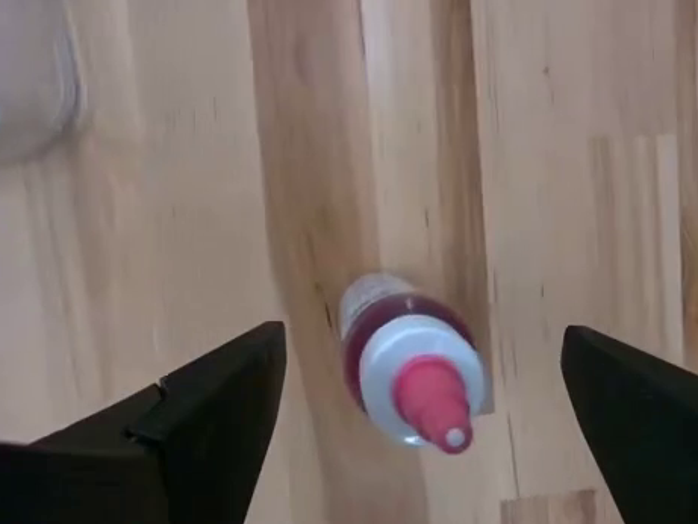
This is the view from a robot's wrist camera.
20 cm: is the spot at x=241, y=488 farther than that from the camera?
No.

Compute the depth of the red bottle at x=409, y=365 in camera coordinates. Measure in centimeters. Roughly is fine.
Around 10 cm.

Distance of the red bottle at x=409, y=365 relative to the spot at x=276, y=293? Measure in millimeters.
Around 109 mm.

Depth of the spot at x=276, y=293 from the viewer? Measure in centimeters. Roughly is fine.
Around 20 cm.

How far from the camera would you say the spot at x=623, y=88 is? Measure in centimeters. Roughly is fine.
Around 20 cm.

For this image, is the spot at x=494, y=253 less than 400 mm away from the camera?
Yes.

